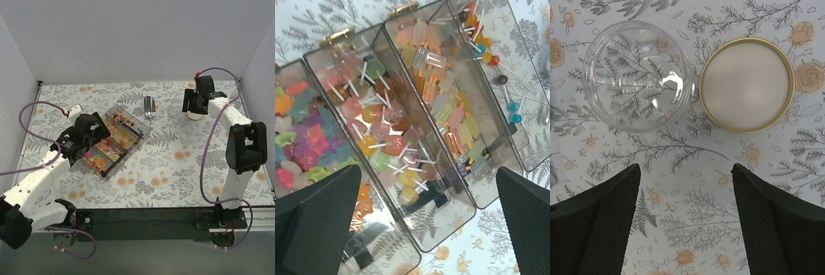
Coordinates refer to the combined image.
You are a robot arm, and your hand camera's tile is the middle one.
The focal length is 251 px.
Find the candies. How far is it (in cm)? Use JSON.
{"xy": [383, 126], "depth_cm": 29.3}
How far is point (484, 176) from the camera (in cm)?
35.9
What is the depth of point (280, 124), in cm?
24.9
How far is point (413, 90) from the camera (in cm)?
25.5
